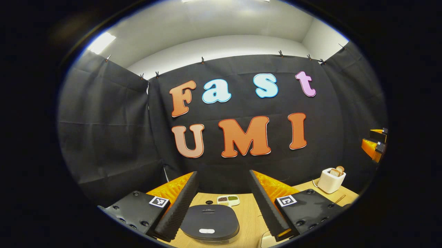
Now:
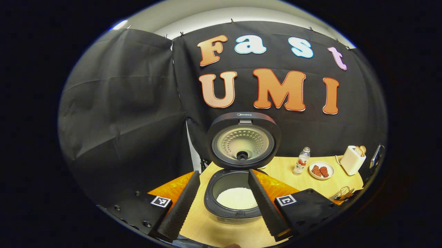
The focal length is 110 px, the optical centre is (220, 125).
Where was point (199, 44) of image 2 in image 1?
[171, 91]
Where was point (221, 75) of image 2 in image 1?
[191, 127]
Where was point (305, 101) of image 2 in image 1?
[270, 144]
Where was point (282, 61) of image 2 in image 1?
[246, 107]
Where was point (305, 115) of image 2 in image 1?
[271, 156]
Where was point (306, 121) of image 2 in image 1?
[273, 161]
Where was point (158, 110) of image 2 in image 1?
[137, 158]
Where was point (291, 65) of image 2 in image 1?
[255, 109]
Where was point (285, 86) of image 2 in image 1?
[249, 134]
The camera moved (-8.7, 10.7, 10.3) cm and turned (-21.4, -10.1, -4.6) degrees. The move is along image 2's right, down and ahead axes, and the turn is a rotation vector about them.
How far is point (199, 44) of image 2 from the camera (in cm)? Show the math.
Same point in image 1: (171, 91)
Lens distortion: too large to triangulate
Estimated depth ≈ 78.4 cm
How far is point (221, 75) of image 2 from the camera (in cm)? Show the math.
Same point in image 1: (191, 127)
Lens distortion: too large to triangulate
Estimated depth ≈ 78.5 cm
